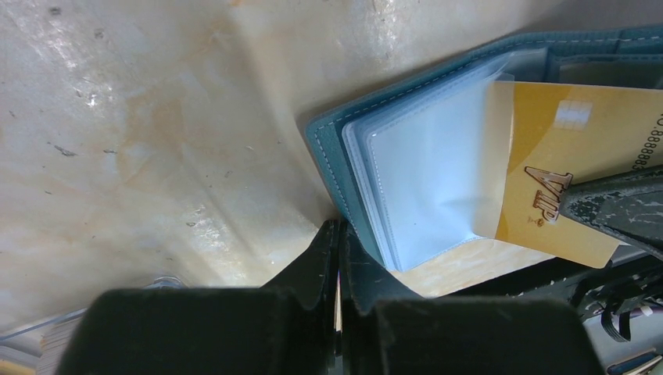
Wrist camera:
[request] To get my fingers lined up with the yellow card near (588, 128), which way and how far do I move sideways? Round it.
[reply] 8 cm to the right
